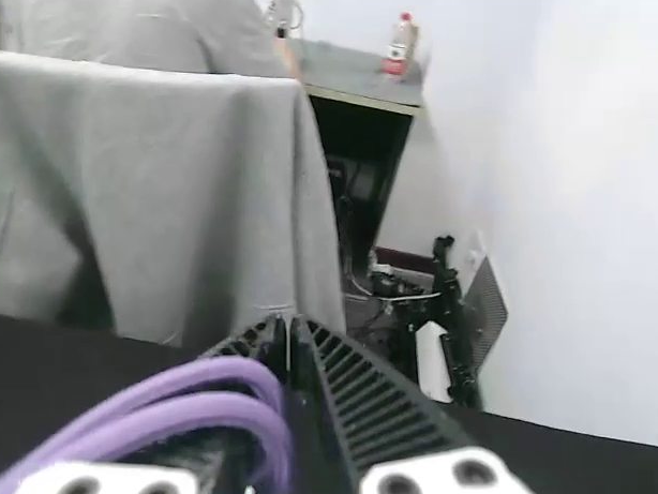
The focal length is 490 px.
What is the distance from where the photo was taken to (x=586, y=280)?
0.908 metres

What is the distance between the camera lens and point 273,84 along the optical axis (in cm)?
61.6

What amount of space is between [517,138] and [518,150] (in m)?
0.049

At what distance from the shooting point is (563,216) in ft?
3.404

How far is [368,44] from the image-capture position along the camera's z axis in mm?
1675

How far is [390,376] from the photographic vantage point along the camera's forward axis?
0.108m

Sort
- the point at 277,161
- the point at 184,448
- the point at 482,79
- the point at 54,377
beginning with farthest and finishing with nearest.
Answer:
the point at 482,79
the point at 277,161
the point at 54,377
the point at 184,448

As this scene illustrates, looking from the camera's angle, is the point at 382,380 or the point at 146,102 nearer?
the point at 382,380

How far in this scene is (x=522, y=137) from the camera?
1.345m

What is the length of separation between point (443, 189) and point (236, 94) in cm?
122.6

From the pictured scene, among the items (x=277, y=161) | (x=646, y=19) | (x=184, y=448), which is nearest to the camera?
(x=184, y=448)

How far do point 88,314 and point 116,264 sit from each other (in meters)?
0.135

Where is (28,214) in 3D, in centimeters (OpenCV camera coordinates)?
(-38.3, -4.1, 61.5)

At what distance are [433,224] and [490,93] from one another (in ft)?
1.604

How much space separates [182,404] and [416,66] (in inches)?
66.46

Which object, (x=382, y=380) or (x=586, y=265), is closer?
(x=382, y=380)

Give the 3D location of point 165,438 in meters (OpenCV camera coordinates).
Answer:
(-0.029, 0.034, 0.088)

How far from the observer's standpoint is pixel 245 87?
600mm

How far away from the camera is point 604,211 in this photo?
900 millimetres

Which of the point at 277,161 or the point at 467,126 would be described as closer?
the point at 277,161

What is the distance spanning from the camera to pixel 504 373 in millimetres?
1146

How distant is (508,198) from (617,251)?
1.726 ft

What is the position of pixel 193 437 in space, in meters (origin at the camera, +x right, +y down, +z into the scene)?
(-0.025, 0.035, 0.089)
